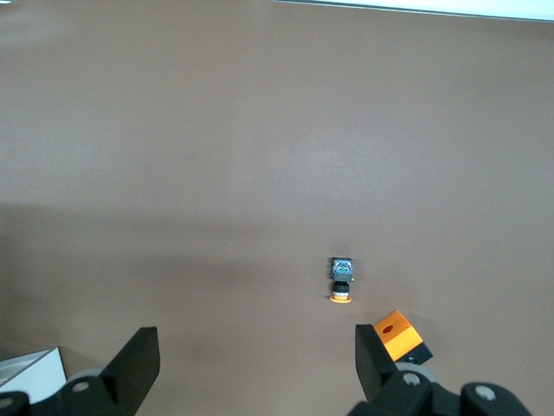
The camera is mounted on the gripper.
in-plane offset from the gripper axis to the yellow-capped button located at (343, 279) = 127 millimetres right / 112 millimetres down
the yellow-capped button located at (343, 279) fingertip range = 448 millimetres
